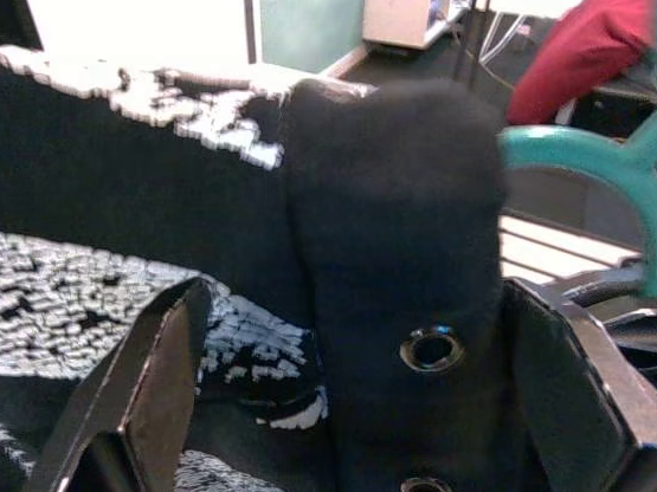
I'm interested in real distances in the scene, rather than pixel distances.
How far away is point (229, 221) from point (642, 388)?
76mm

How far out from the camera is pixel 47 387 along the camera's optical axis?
0.123m

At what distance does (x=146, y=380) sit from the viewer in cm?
7.3

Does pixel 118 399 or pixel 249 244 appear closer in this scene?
pixel 118 399

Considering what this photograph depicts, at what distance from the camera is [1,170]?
0.302ft

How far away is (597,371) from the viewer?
75 millimetres

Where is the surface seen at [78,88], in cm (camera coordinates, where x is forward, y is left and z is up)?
(8.7, 4.8, 3.0)

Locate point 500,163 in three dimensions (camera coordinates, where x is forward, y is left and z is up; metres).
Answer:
(0.091, -0.032, 0.016)

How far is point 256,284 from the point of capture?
103 mm

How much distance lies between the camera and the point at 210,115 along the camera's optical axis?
0.091m

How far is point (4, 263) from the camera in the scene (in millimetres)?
104

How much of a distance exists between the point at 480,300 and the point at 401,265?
0.053ft

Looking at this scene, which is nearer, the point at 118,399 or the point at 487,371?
the point at 118,399

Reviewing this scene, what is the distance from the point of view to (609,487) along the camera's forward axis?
0.070 m

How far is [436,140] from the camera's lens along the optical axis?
0.089m

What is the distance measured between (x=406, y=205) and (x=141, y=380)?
5.4cm

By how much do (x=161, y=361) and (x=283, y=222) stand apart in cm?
3.5

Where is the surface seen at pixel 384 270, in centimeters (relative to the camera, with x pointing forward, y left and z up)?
(9.4, -1.0, -0.5)

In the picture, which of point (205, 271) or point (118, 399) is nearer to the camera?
point (118, 399)

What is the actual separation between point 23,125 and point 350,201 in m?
0.065

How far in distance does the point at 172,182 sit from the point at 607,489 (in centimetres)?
9.0
